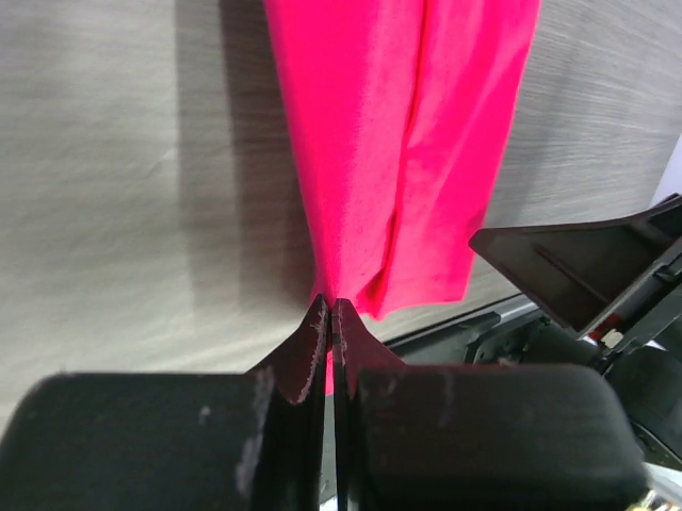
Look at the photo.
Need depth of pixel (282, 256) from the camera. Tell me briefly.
In this image, the depth of pixel (282, 256) is roughly 19.7 centimetres.
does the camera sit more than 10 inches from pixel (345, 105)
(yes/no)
No.
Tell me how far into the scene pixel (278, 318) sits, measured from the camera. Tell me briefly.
The estimated depth of pixel (278, 318) from the camera is 21.0 centimetres.
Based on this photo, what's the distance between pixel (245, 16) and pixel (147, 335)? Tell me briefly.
As the crow flies, pixel (245, 16) to pixel (147, 335) is 12.8 centimetres.
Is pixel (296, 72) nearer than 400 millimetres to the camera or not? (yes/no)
Yes.
